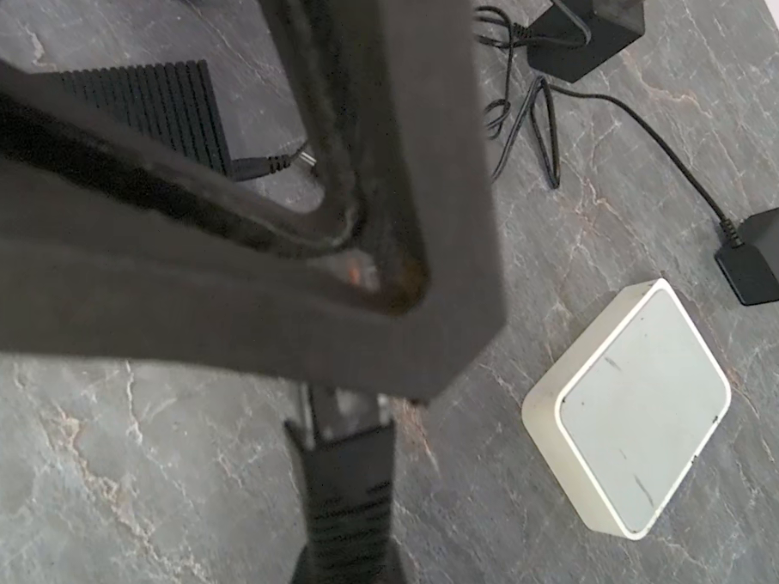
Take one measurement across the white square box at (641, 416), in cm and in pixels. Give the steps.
Actual size ≈ 7.6 cm
Edge pixels: (567, 350), (693, 462)
Apparent size = √((693 - 567)² + (462 - 350)²) = 169 px
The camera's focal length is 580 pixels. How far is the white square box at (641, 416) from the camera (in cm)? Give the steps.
Distance from the camera = focal length × actual size / apparent size = 580 × 7.6 / 169 = 26.1 cm
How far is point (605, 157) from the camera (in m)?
0.33
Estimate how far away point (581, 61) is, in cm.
31.4
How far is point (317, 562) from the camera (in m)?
0.08
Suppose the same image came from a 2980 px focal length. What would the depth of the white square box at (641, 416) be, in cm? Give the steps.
Distance from the camera = focal length × actual size / apparent size = 2980 × 7.6 / 169 = 134.0 cm
